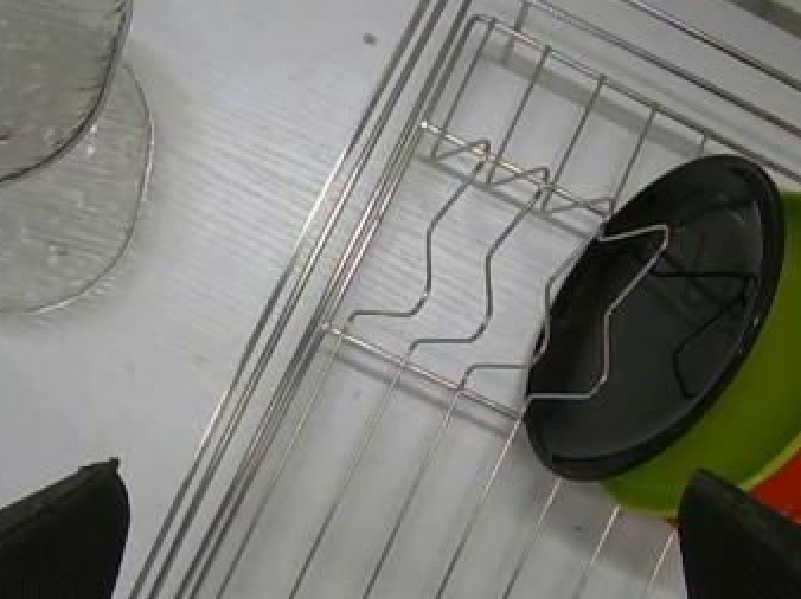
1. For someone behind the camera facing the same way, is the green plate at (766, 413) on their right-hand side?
yes
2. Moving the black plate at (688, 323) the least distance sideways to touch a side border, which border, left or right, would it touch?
right
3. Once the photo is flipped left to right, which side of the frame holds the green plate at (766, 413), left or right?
left
